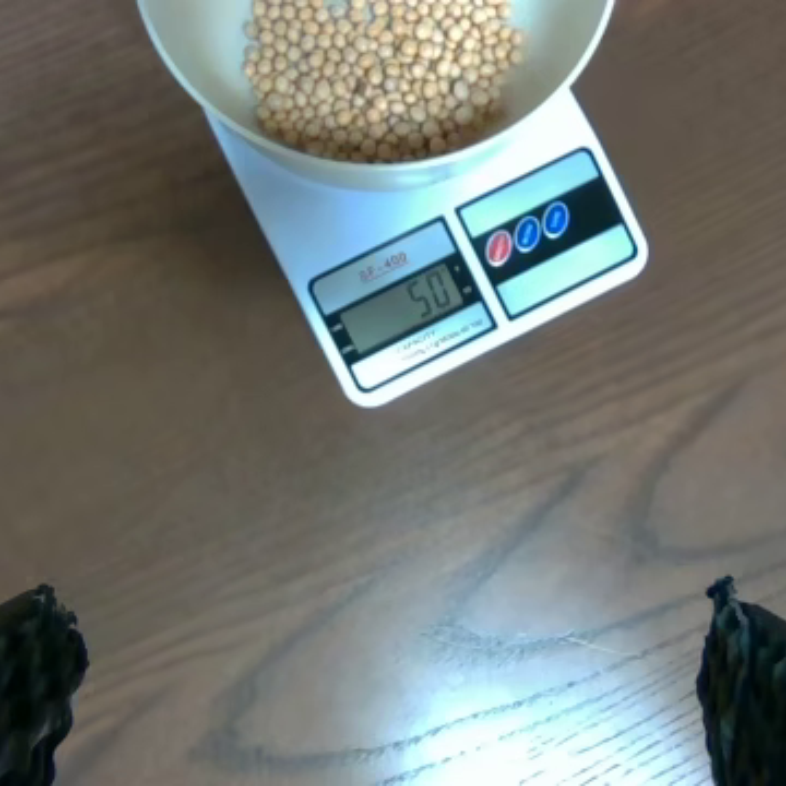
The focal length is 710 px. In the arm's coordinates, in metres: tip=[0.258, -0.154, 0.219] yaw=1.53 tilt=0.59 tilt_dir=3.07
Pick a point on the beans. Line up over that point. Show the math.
Beans: pixel (383, 68)
Going straight down, the gripper lands at: (384, 533)
Offset right in the image ≈ -0.004 m
Offset up in the image ≈ 0.192 m
Image right, in the arm's axes = (cos(yaw), sin(yaw)) = (cos(1.53), sin(1.53)) = (0.041, 0.999)
Image up, in the arm's axes = (-sin(yaw), cos(yaw)) = (-0.999, 0.041)
Move = offset right × image right + offset up × image up = -0.004 × (0.041, 0.999) + 0.192 × (-0.999, 0.041) = (-0.192, 0.004) m
Goal = tip + move = (0.258, -0.154) + (-0.192, 0.004) = (0.066, -0.150) m
Distance to move = √((-0.192)² + 0.004²) = 0.192 m
Lined up to begin with (within 0.02 m)? 0.192 ≥ 0.02, so no
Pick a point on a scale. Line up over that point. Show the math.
Scale: pixel (568, 271)
Going straight down, the gripper lands at: (384, 533)
Offset right in the image ≈ 0.080 m
Offset up in the image ≈ 0.117 m
Image right, in the arm's axes = (cos(yaw), sin(yaw)) = (cos(1.53), sin(1.53)) = (0.041, 0.999)
Image up, in the arm's axes = (-sin(yaw), cos(yaw)) = (-0.999, 0.041)
Move = offset right × image right + offset up × image up = 0.080 × (0.041, 0.999) + 0.117 × (-0.999, 0.041) = (-0.114, 0.085) m
Goal = tip + move = (0.258, -0.154) + (-0.114, 0.085) = (0.144, -0.069) m
Distance to move = √((-0.114)² + 0.085²) = 0.142 m
Lined up to begin with (within 0.02 m)? 0.142 ≥ 0.02, so no
